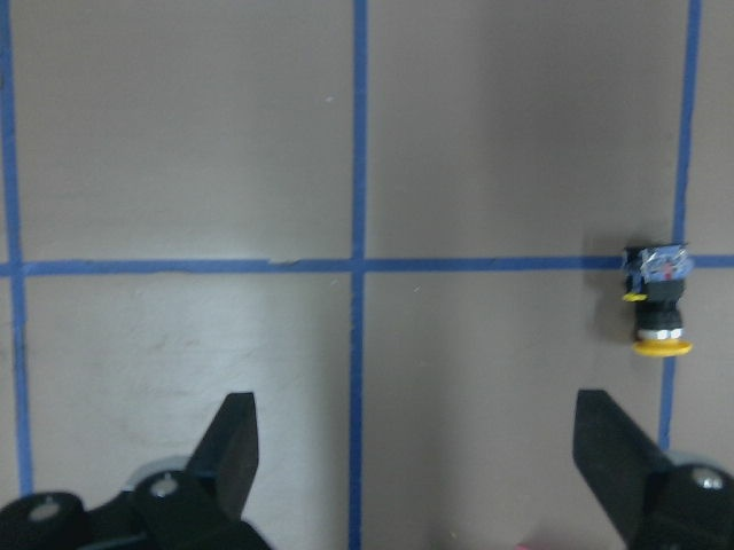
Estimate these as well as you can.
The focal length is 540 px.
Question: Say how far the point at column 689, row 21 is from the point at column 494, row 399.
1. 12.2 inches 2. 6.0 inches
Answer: 1

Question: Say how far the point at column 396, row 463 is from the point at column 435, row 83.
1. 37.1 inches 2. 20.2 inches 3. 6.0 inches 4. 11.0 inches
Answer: 4

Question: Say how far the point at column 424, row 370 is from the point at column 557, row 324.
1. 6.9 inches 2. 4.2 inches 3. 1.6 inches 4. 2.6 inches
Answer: 2

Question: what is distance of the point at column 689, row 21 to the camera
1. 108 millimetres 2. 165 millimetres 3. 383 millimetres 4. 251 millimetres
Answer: 3

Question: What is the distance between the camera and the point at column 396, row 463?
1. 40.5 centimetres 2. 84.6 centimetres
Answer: 1

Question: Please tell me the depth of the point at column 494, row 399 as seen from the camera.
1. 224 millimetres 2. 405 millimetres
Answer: 2

